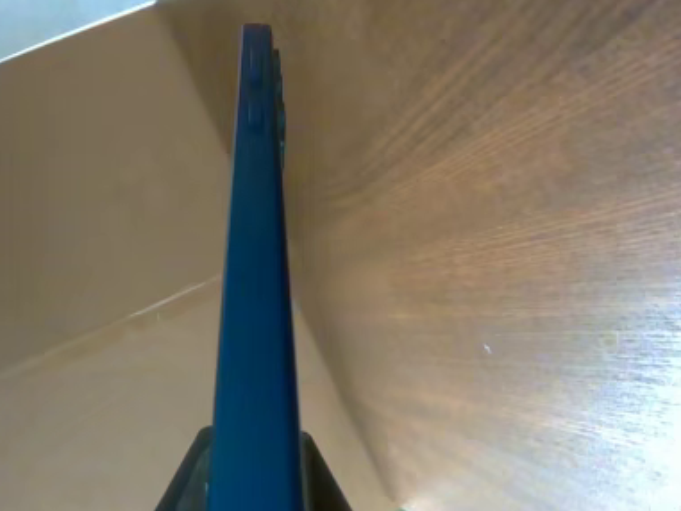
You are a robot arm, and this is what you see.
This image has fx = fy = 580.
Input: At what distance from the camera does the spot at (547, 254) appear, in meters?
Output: It's roughly 0.287 m from the lens.
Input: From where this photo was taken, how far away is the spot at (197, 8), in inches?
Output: It's about 25.7 in away.
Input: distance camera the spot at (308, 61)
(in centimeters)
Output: That's 43.8 cm.
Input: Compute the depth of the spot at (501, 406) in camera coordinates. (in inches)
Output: 15.8 in.
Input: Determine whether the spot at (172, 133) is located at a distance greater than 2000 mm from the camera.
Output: no
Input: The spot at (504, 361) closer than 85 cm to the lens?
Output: yes
